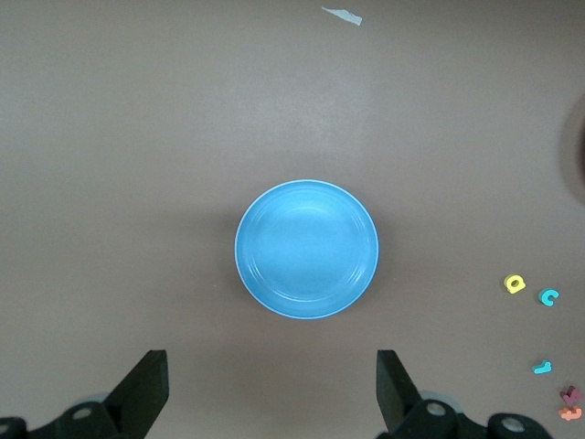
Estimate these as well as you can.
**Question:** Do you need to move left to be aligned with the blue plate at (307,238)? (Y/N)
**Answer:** N

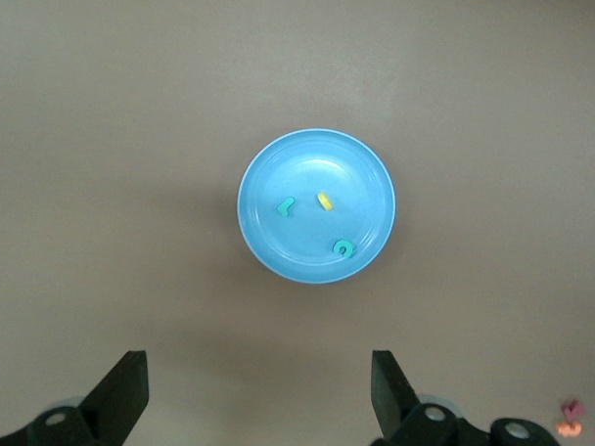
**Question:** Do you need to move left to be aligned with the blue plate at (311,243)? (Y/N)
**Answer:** N

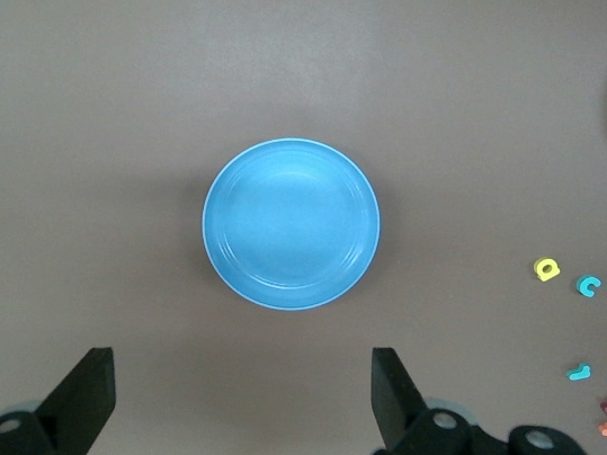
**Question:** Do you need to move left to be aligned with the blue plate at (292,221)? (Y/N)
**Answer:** N

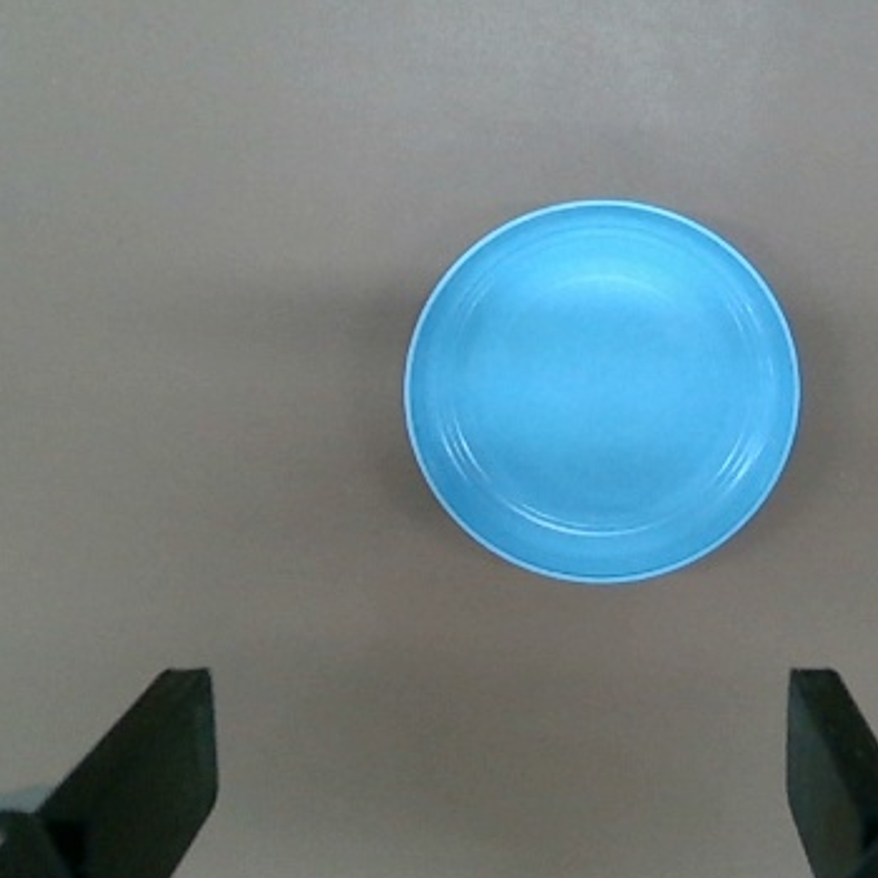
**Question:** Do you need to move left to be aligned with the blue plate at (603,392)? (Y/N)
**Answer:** N

